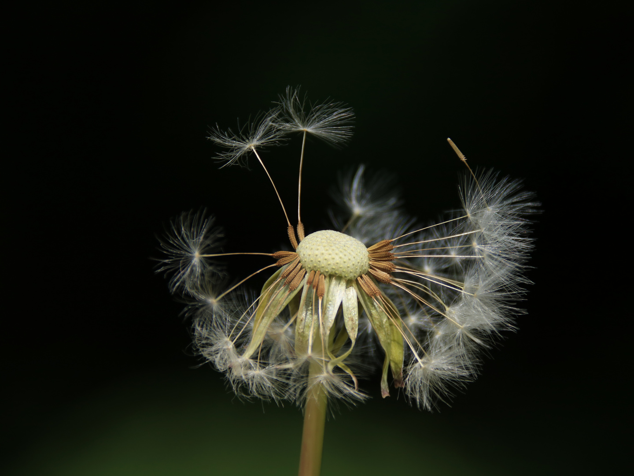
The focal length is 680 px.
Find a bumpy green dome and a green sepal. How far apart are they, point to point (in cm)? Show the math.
Bumpy green dome: at (333, 254), depth ≈ 8.9 cm
Green sepal: at (381, 333), depth ≈ 9.1 cm
Offset in the image plane ≈ 1.2 cm
Depth offset = 9.1 - 8.9 = 0.2 cm
Straight-line distance = sqrt(offset in the image plane^2 + depth offset^2) = sqrt(1.2^2 + 0.2^2) = 1.2 cm
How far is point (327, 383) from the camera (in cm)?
9.1
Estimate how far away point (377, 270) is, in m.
0.094
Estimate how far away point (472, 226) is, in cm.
10.5
